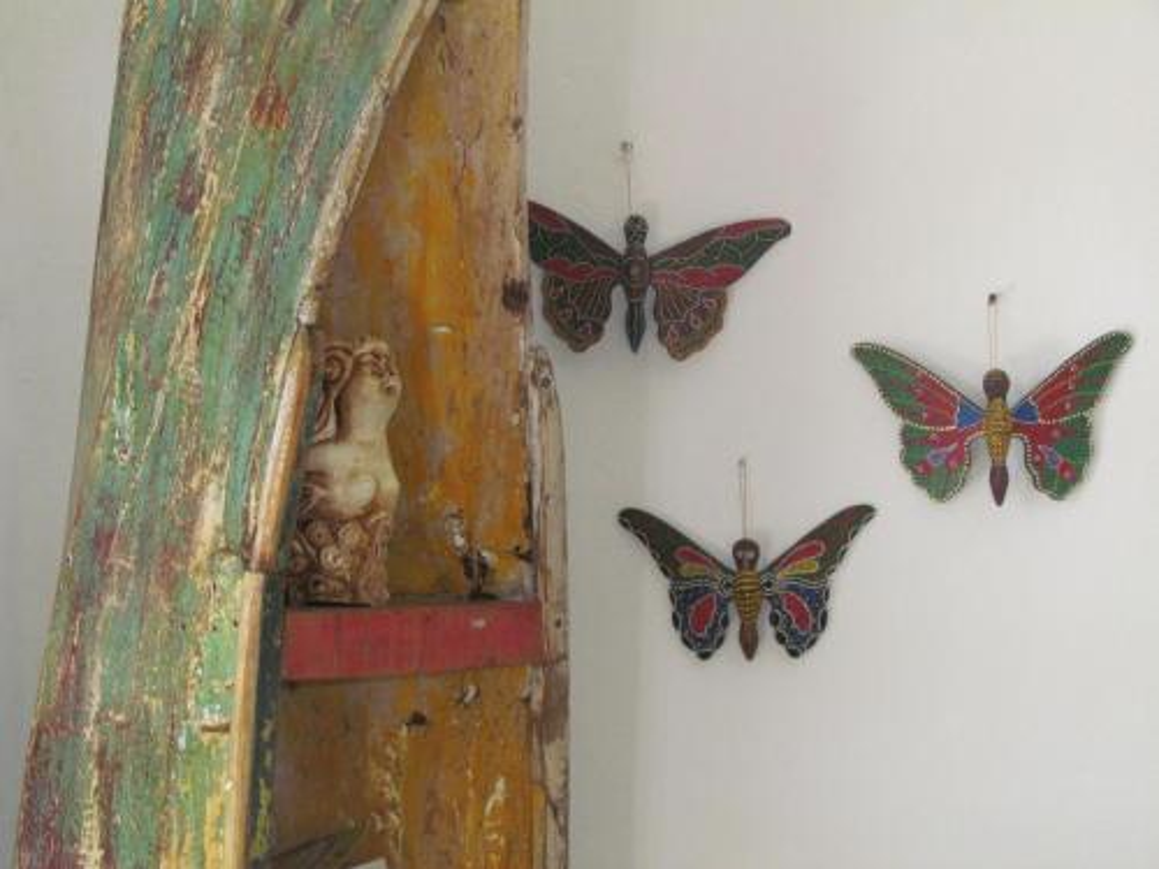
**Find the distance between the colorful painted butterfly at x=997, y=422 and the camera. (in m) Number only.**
2.30

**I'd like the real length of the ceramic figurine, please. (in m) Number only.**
0.20

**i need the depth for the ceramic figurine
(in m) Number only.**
1.80

